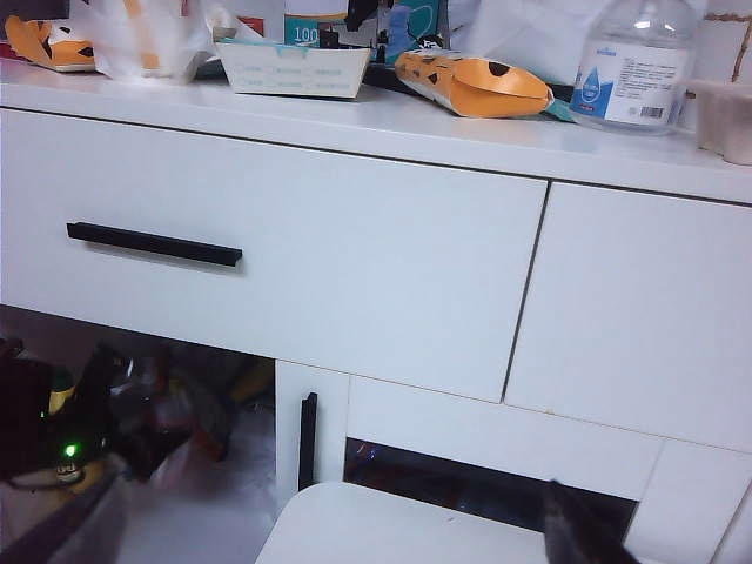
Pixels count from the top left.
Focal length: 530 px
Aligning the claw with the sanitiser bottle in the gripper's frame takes 19 cm right and 1 cm up.
